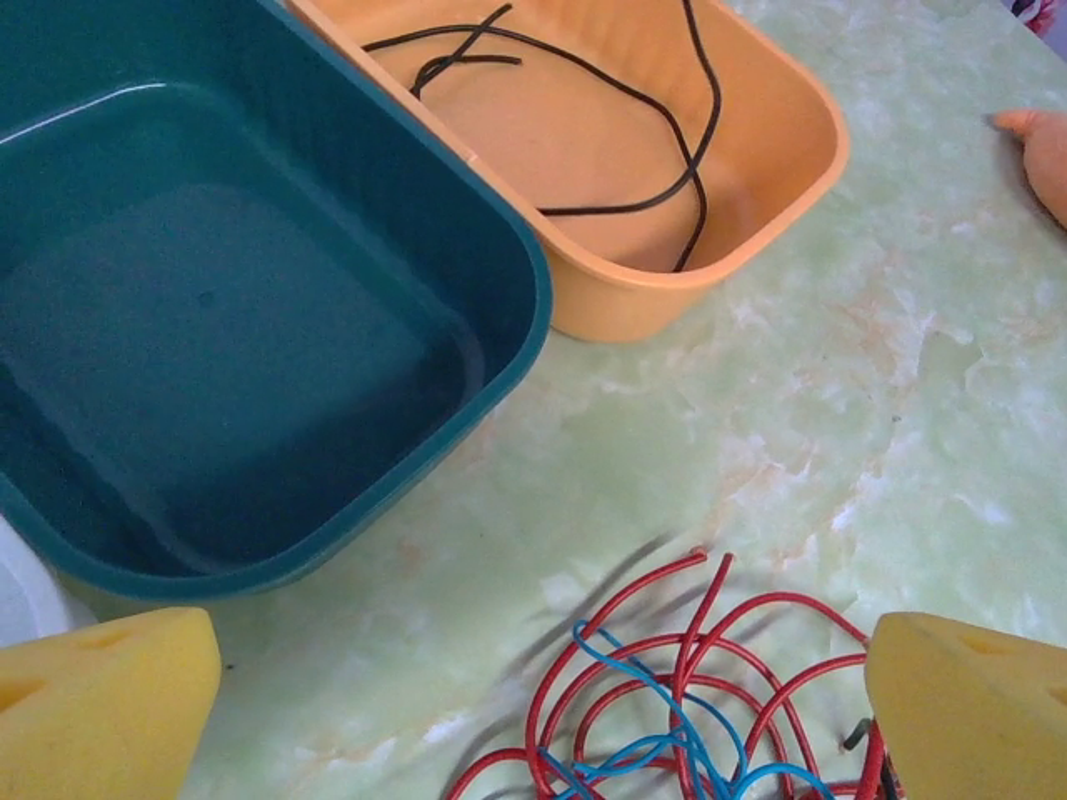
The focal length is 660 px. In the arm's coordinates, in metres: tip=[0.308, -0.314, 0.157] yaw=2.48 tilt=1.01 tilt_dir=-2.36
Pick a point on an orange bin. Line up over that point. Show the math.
Orange bin: at (554, 137)
Spot straight below the gripper: (456, 683)
Gap right in the image ≈ 0.031 m
Gap up in the image ≈ 0.252 m
Image right, in the arm's axes = (cos(yaw), sin(yaw)) = (cos(2.48), sin(2.48)) = (-0.789, 0.614)
Image up, in the arm's axes = (-sin(yaw), cos(yaw)) = (-0.614, -0.789)
Move = gap right × image right + gap up × image up = 0.031 × (-0.789, 0.614) + 0.252 × (-0.614, -0.789) = (-0.179, -0.180) m
Target = tip + move = (0.308, -0.314) + (-0.179, -0.180) = (0.129, -0.494) m
Length of the move = √((-0.179)² + (-0.180)²) = 0.254 m
Lined up before the move (within 0.02 m)? 0.254 ≥ 0.02, so no
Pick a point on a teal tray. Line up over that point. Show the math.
Teal tray: at (269, 299)
Spot straight below the gripper: (456, 683)
Gap right in the image ≈ -0.085 m
Gap up in the image ≈ 0.138 m
Image right, in the arm's axes = (cos(yaw), sin(yaw)) = (cos(2.48), sin(2.48)) = (-0.789, 0.614)
Image up, in the arm's axes = (-sin(yaw), cos(yaw)) = (-0.614, -0.789)
Move = gap right × image right + gap up × image up = -0.085 × (-0.789, 0.614) + 0.138 × (-0.614, -0.789) = (-0.018, -0.161) m
Target = tip + move = (0.308, -0.314) + (-0.018, -0.161) = (0.290, -0.475) m
Length of the move = √((-0.018)² + (-0.161)²) = 0.162 m
Lined up before the move (within 0.02 m)? 0.162 ≥ 0.02, so no
